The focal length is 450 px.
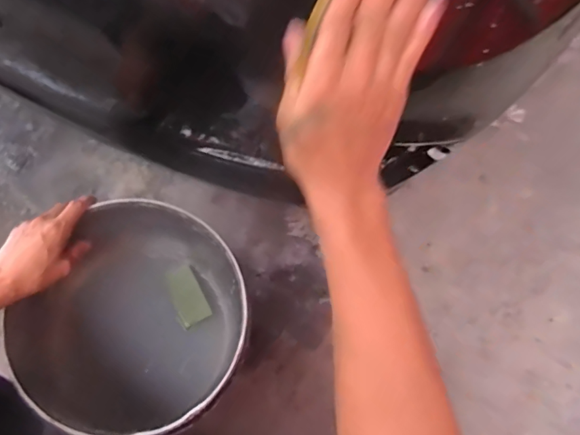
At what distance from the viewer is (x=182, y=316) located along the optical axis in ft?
2.324

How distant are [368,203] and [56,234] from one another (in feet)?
1.256

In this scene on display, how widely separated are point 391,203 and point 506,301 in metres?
0.307

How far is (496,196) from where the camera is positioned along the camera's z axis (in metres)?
1.166

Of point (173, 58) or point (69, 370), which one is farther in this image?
point (69, 370)

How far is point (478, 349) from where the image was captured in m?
0.986

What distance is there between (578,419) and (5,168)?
1.298 m

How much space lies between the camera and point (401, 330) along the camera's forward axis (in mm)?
350

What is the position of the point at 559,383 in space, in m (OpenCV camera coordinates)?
(0.532, 0.333, 1.001)

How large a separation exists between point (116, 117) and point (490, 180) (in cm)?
96.0

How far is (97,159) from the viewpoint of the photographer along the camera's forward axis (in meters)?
0.968

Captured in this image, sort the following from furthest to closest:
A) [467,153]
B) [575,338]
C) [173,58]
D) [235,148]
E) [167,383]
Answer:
[467,153], [575,338], [167,383], [235,148], [173,58]

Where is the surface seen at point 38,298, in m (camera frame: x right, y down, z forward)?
(-0.372, 0.120, 0.617)

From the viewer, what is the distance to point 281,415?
0.847m

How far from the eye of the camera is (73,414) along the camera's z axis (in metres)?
0.596

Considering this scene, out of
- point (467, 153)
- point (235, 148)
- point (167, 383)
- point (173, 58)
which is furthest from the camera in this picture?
point (467, 153)

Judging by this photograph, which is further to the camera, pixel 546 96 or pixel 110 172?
pixel 546 96

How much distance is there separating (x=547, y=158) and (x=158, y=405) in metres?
1.163

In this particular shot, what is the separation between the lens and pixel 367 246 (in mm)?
359

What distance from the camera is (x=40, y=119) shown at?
993 mm

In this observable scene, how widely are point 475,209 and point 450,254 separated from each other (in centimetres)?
14.9

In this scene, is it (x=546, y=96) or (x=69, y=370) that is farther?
(x=546, y=96)

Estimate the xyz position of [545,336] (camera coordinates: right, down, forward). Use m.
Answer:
(0.530, 0.251, 1.047)
